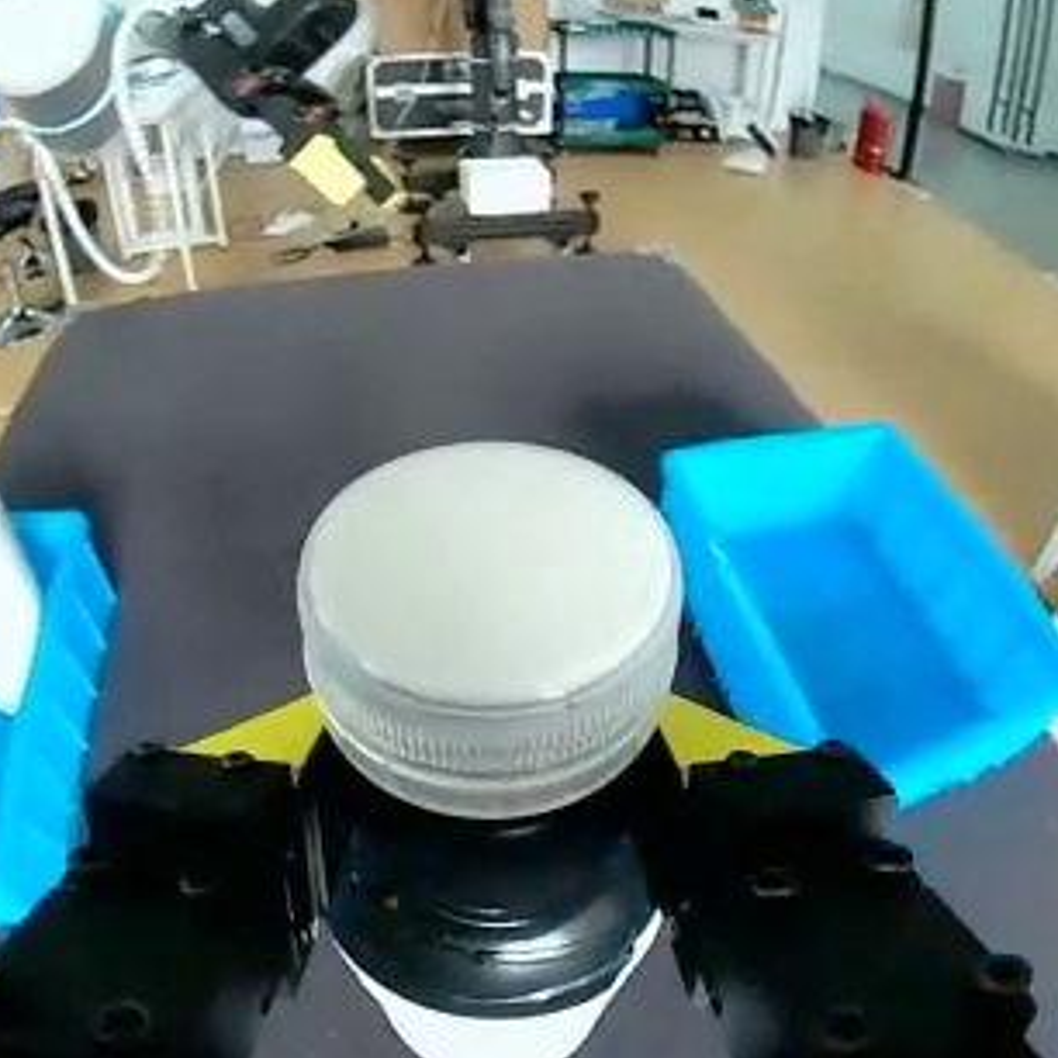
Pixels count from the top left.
Q: Measured side to side, is the cap located at 489,586 larger than 2 centimetres?
A: Yes
Q: what depth is the cap located at 489,586 at
In centimetres, please. Number only.
A: 8
